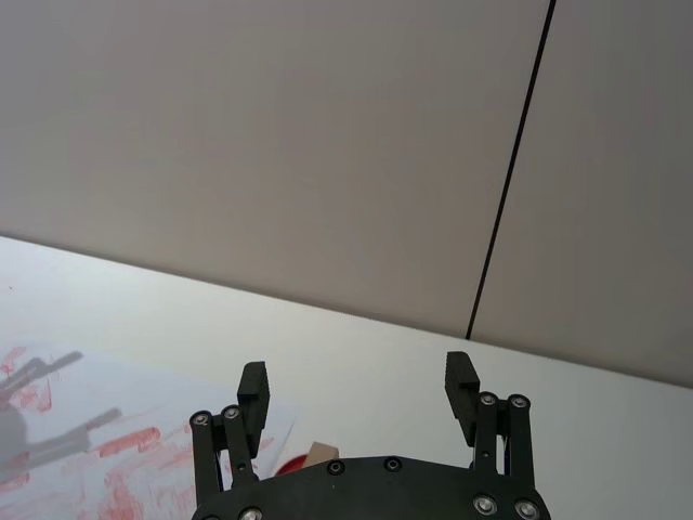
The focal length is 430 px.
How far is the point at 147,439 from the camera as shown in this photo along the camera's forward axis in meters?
0.338

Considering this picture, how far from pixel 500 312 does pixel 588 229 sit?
11.5cm

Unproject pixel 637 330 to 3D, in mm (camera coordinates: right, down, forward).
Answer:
(267, 65, 387)

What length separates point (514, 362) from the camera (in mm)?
420

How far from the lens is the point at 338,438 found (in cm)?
35.2

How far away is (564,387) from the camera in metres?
0.397

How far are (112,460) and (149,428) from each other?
0.035m

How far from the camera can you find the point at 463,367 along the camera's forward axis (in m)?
0.166

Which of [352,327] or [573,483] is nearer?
[573,483]

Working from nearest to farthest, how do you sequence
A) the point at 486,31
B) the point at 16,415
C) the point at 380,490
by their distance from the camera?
the point at 380,490, the point at 486,31, the point at 16,415

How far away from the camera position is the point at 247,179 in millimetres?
441

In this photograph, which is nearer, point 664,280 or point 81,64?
point 664,280

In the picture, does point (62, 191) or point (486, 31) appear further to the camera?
point (62, 191)

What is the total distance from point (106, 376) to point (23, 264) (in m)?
0.243

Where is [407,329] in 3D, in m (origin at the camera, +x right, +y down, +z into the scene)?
(0.067, 0.074, 0.456)

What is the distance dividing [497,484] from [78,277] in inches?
21.15

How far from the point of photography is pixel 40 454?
0.324m

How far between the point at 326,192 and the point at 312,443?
0.228 meters

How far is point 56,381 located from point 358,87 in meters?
0.376

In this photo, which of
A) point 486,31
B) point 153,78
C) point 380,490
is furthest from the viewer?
point 153,78

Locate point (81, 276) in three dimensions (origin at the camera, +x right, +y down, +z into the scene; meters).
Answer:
(-0.315, 0.020, 0.507)

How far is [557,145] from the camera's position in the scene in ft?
1.090

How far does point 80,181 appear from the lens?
1.696 feet
